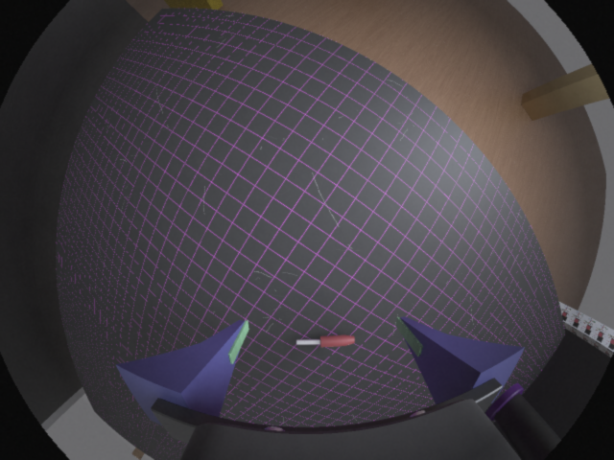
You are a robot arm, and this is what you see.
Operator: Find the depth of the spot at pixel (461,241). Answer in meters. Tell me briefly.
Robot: The spot at pixel (461,241) sits 0.128 meters from the camera.
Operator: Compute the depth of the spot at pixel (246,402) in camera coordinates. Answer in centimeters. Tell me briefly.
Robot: Measured from the camera, the spot at pixel (246,402) is 15.5 centimeters away.
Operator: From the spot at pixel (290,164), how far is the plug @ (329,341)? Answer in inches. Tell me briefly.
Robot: The straight-line distance between the spot at pixel (290,164) and the plug @ (329,341) is 4.9 inches.
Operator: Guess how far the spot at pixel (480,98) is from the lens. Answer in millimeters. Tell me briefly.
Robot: From the viewpoint of this photo, the spot at pixel (480,98) is 781 millimeters away.
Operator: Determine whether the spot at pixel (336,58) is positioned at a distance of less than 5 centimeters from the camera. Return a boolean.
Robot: false
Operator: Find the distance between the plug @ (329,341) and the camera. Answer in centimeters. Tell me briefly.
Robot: From where the picture was taken, the plug @ (329,341) is about 13.2 centimeters away.
